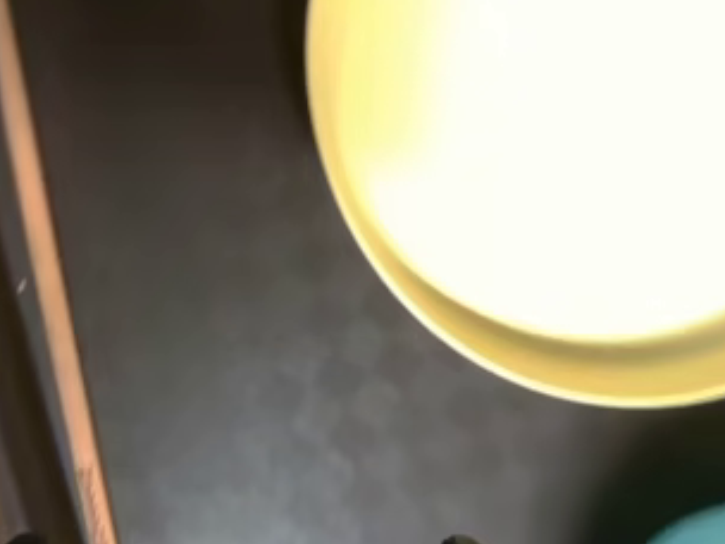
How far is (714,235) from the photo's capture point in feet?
0.804

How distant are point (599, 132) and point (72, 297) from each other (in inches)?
6.13

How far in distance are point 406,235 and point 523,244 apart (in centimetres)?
3.5

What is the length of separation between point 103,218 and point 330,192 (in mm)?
63

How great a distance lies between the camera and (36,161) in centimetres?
20.0

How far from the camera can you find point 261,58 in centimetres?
21.3

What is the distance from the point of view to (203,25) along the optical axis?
8.20 inches

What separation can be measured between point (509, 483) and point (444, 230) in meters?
0.078

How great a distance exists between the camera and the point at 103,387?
20.8cm

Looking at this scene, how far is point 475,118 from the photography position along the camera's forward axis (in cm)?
22.6

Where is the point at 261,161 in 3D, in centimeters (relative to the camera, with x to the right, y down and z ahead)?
(-2.9, -3.1, 21.4)

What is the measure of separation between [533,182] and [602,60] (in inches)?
1.53

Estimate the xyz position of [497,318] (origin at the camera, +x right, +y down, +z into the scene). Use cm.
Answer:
(3.7, 1.4, 23.1)

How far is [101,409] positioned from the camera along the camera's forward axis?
208 millimetres

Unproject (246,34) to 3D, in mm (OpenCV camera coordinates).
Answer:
(-32, -65, 211)

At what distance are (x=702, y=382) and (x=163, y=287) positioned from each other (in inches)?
6.03

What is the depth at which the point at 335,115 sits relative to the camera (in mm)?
209

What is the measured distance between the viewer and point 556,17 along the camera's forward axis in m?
0.230

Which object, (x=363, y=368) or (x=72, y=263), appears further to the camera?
(x=363, y=368)

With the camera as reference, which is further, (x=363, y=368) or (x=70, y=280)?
(x=363, y=368)
